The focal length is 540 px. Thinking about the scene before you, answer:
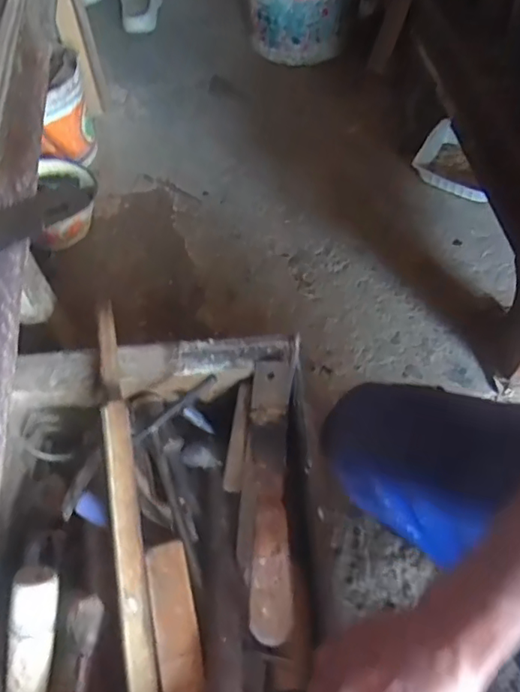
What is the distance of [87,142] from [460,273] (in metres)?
0.75

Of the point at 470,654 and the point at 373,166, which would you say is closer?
the point at 470,654

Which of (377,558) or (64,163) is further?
(64,163)

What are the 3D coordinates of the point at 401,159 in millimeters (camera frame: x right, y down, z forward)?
(308, -406, 1145)

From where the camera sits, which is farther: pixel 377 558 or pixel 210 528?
pixel 377 558

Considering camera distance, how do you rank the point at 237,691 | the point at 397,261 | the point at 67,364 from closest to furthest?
the point at 237,691, the point at 67,364, the point at 397,261

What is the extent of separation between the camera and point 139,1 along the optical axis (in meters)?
1.33

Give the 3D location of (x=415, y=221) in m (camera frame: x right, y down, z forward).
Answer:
(0.287, -0.231, 0.985)

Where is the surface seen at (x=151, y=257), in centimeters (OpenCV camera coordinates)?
(-19.6, -16.2, 97.3)

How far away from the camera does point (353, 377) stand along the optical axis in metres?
0.82

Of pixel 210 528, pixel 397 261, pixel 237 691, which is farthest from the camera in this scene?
pixel 397 261

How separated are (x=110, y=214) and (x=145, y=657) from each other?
74.5 cm

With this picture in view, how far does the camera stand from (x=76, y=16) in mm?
973

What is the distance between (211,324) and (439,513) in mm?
492

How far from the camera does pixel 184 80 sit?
1172mm

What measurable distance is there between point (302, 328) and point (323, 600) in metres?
0.45

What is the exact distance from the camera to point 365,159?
3.795 ft

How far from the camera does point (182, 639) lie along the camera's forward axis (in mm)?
469

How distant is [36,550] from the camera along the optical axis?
21.48 inches

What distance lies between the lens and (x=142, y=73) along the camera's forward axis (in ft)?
4.00

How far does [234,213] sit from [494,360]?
50.1cm

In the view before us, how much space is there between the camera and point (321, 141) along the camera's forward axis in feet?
3.82

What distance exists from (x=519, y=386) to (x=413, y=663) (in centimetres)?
52.6
